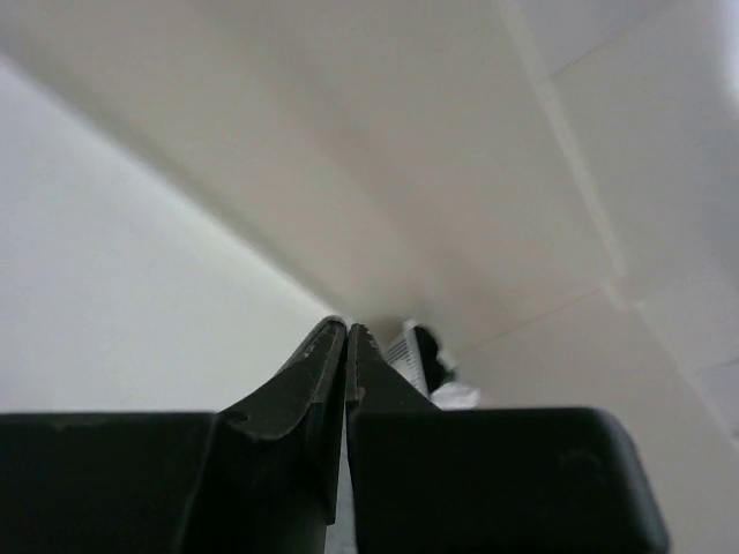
**Estimate the distance from the camera to the spot at (528, 278). Answer in cm.**
It's roughly 95.6 centimeters from the lens.

**Give the depth of the spot at (50, 403) relative to the camera. Answer in cm.**
Around 39.7 centimeters.

**Based on this photo, what's the distance between the spot at (50, 403) and the spot at (618, 166) in cm?**
84.9 centimeters

**Roughly how far is the spot at (626, 466) from the spot at (528, 278) in the actual scene in cm?**
Roughly 98.3 centimeters.

**How much more depth does the spot at (535, 399) have than the spot at (626, 466) in cm?**
I'd say 95.1 centimeters.

